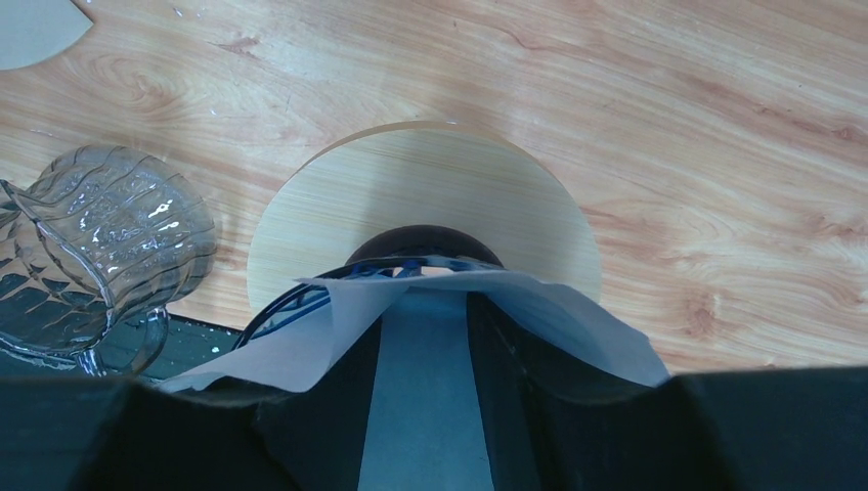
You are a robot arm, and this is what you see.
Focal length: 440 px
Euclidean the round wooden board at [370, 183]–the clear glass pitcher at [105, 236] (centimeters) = 17.8
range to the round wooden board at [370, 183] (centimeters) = 13.1
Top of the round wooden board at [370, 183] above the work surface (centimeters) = 14.7
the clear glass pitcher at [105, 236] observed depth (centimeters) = 22.5
